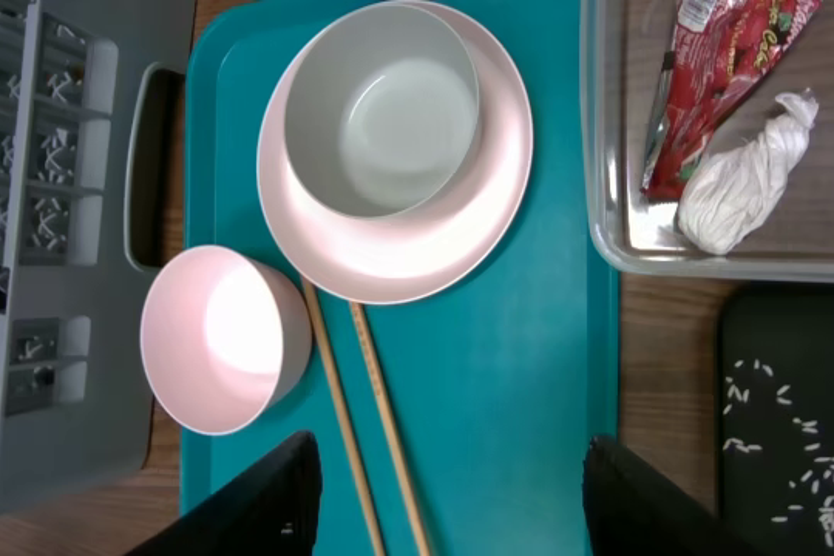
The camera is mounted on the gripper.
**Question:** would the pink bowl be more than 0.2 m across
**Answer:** no

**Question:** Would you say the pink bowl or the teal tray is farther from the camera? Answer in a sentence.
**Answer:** For the pink bowl versus the teal tray, the deeper object is the pink bowl.

